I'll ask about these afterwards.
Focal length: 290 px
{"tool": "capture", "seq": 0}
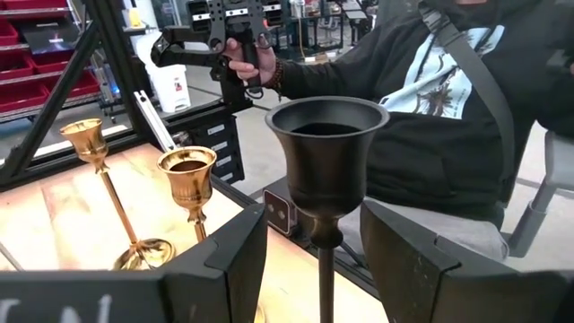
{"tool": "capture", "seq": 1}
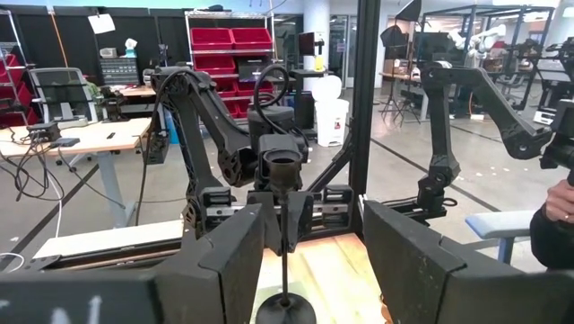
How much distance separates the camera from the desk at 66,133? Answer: 1851 millimeters.
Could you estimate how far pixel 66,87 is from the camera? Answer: 3085 millimeters.
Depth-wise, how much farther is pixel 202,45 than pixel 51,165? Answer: 622 millimeters.
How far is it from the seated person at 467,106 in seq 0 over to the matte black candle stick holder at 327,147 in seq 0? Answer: 599 millimeters.
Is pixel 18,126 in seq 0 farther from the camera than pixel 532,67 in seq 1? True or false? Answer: False.
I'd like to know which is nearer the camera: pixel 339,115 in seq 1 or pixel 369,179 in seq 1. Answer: Pixel 369,179 in seq 1.
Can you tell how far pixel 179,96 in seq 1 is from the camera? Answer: 550 millimeters.
